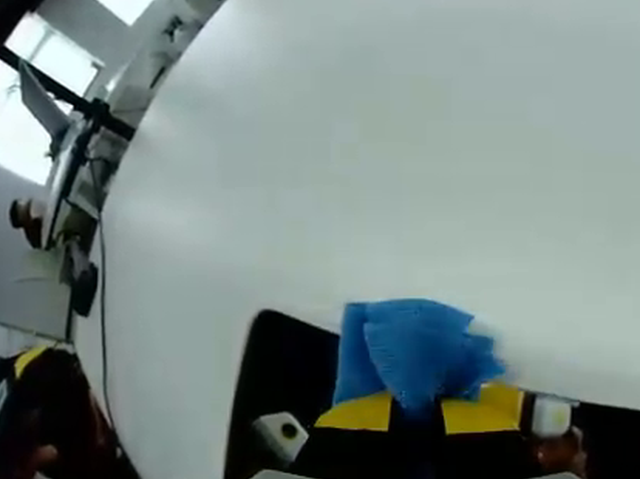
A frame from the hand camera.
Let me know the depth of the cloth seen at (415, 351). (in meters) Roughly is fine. 0.10 m
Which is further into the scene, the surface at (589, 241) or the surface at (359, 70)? the surface at (359, 70)
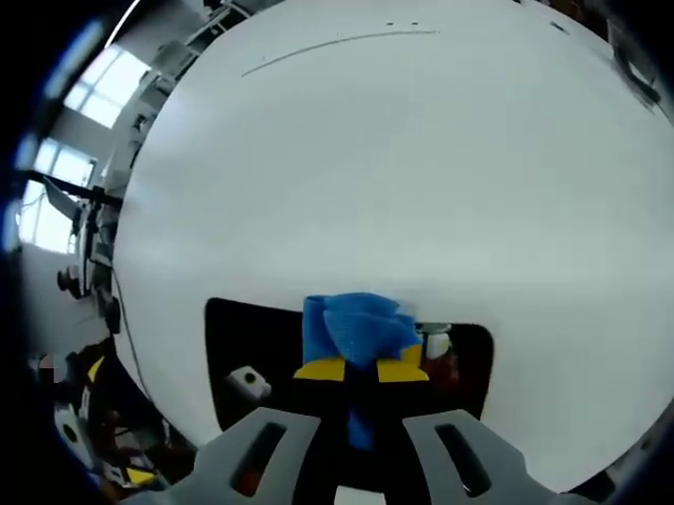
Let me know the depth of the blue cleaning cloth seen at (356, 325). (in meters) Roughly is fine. 0.10 m
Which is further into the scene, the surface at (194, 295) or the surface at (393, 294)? the surface at (194, 295)
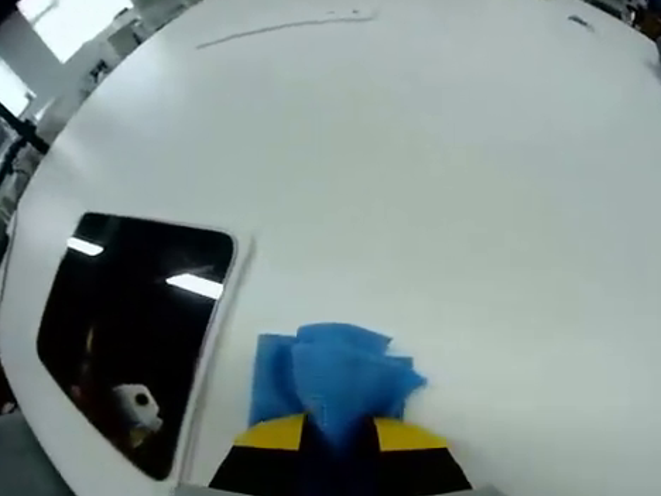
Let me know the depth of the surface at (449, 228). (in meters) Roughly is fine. 0.15 m
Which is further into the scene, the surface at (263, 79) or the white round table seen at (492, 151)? the surface at (263, 79)
